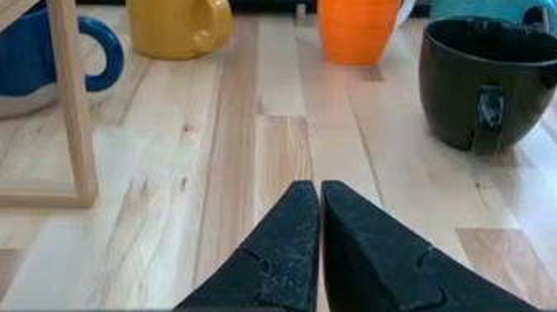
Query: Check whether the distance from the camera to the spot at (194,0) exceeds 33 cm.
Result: Yes.
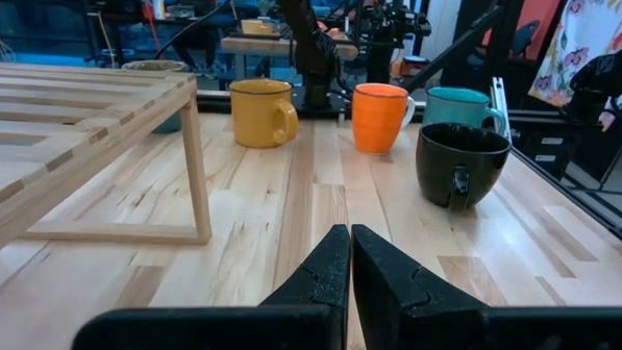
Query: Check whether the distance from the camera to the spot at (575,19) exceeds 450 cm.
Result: No.
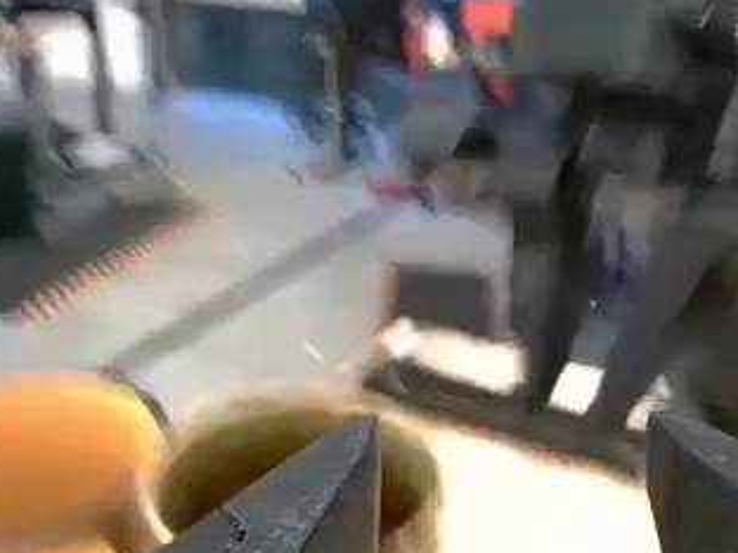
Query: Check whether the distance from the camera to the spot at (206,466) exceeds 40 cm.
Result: No.
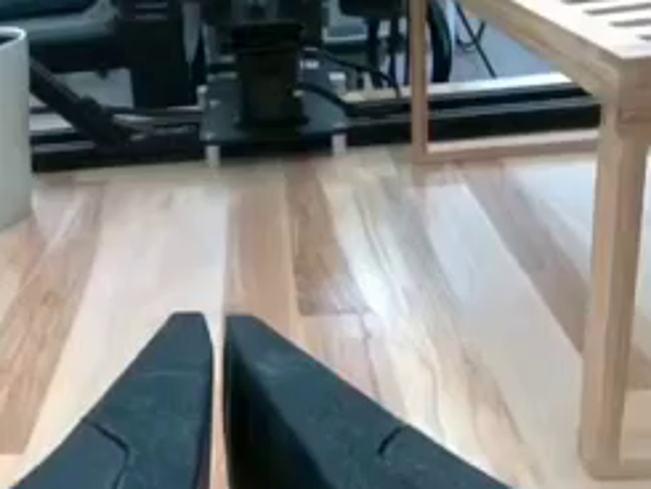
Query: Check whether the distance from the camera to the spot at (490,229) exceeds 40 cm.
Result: Yes.
